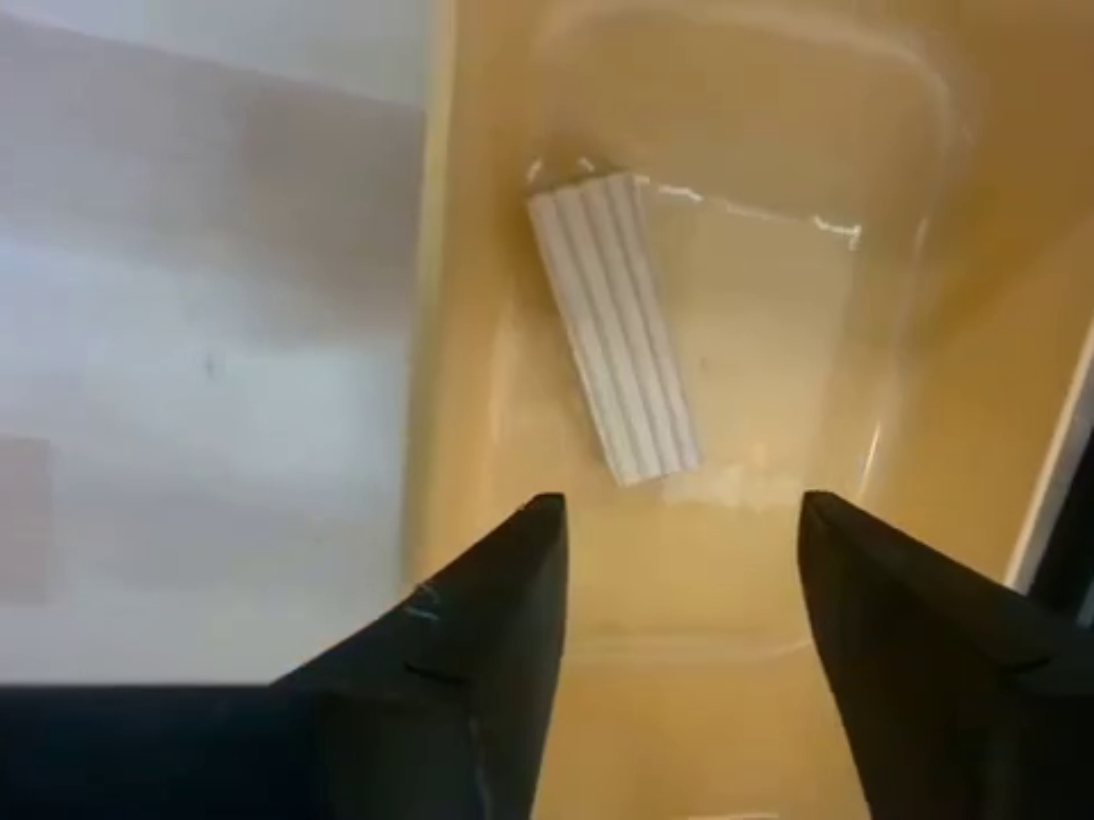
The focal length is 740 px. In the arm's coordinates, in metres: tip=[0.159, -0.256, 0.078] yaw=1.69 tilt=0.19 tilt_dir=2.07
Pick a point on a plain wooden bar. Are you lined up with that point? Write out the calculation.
Plain wooden bar: at (614, 335)
Spot straight below the gripper: (624, 400)
Error right in the image ≈ -0.003 m
Error up in the image ≈ 0.016 m
Image right, in the arm's axes = (cos(yaw), sin(yaw)) = (cos(1.69), sin(1.69)) = (-0.119, 0.993)
Image up, in the arm's axes = (-sin(yaw), cos(yaw)) = (-0.993, -0.119)
Move = error right * image right + error up * image up = -0.003 * (-0.119, 0.993) + 0.016 * (-0.993, -0.119) = (-0.016, -0.005) m
Target = tip + move = (0.159, -0.256) + (-0.016, -0.005) = (0.143, -0.261) m
Distance to move = sqrt((-0.016)^2 + (-0.005)^2) = 0.017 m
Lined up (within 0.02 m)? 0.017 < 0.02, so yes
